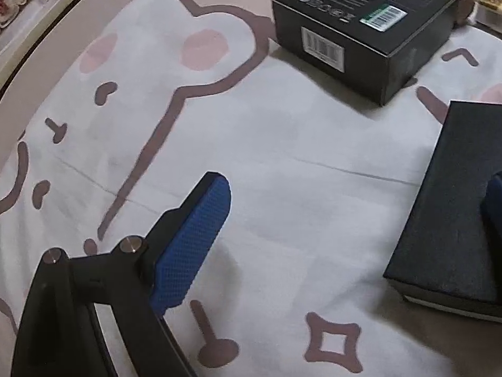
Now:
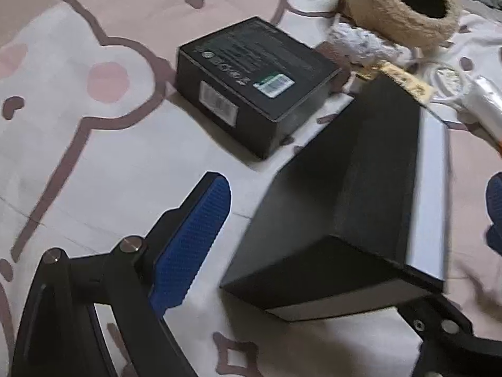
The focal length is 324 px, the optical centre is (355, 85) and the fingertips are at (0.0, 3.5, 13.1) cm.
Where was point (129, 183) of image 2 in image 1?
[224, 148]
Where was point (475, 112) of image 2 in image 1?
out of view
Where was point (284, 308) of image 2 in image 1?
[397, 284]
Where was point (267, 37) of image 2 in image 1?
out of view
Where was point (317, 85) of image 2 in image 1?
[435, 14]
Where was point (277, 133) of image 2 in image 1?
[392, 71]
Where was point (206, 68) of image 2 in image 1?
[304, 12]
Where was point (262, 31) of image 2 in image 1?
out of view
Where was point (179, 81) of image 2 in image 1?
[280, 35]
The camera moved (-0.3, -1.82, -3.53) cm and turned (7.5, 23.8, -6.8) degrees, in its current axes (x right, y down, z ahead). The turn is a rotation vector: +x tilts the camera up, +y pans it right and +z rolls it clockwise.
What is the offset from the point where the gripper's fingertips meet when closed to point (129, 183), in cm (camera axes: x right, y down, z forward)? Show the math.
In image 1: (224, 148)
Lens distortion: too large to triangulate
Depth ≈ 16.1 cm
Right of the camera ≈ -14.3 cm
Down from the camera ≈ 6.2 cm
Offset = (right, down, depth) - fingertips = (-14.3, 6.2, 16.1) - (0.0, 3.5, 13.1) = (-14.3, 2.7, 3.0) cm
Between the fingers? no
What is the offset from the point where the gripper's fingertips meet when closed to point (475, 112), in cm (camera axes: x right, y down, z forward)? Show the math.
In image 1: out of view, so can't triangulate
Depth ≈ 33.3 cm
Right of the camera ≈ 13.0 cm
Down from the camera ≈ 2.9 cm
Offset = (right, down, depth) - fingertips = (13.0, 2.9, 33.3) - (0.0, 3.5, 13.1) = (13.0, -0.6, 20.2) cm
Between the fingers? no
